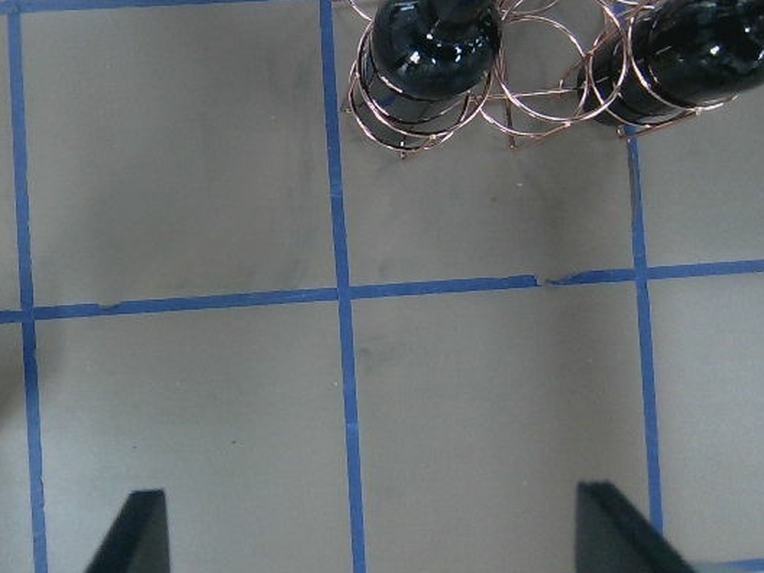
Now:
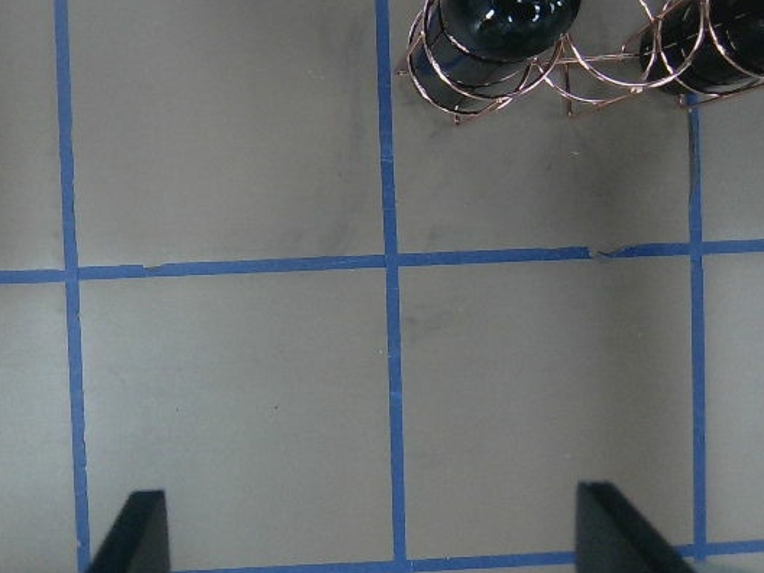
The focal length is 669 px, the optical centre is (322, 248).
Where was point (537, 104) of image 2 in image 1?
[480, 138]
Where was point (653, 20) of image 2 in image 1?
[584, 56]
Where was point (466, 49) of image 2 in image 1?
[398, 89]
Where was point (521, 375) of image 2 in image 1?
[475, 403]
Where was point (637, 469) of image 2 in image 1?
hidden
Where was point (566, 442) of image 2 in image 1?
[522, 468]
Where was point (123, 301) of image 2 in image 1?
[79, 340]
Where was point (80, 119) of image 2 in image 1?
[35, 162]
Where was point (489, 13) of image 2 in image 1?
[414, 55]
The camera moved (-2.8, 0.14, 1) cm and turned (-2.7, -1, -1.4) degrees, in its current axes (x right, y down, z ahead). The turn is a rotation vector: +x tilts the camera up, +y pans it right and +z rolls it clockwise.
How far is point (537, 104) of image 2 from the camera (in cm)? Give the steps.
Same point in image 1: (480, 138)
Lens distortion: small
With the camera's turn undone = (480, 138) rotated by (2.7, 1, 1.4) degrees = (497, 109)
Disparity in x = 497 - 537 = -40 px
Pixels from centre = 497 - 322 = 175 px
Depth = (focal length * move right - pixels from centre * move ahead) / disparity = (669 * (-2.8) - 175 * 1) / (-40) = (-1873.2 - 175) / (-40) = -2048.2 / (-40) = 51.2 cm
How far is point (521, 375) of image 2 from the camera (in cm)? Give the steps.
Same point in image 1: (475, 403)
Lens distortion: small
With the camera's turn undone = (475, 403) rotated by (2.7, 1, 1.4) degrees = (482, 374)
Disparity in x = 482 - 521 = -39 px
Pixels from centre = 482 - 322 = 160 px
Depth = (focal length * move right - pixels from centre * move ahead) / disparity = (669 * (-2.8) - 160 * 1) / (-39) = (-1873.2 - 160) / (-39) = -2033.2 / (-39) = 52.1 cm
